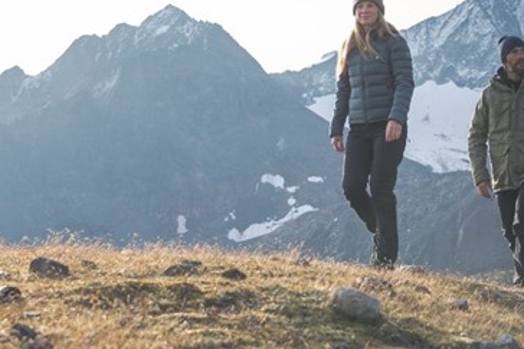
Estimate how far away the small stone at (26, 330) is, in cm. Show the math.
Endpoints: (10, 327), (38, 335)
Actual span: about 24.0 cm
Span in pixels = sqrt((38 - 10)^2 + (335 - 327)^2) = 29 px
Focal length: about 780 px
Depth = focal length * actual span / span in pixels = 780 * 24.0 / 29 = 645.5 cm
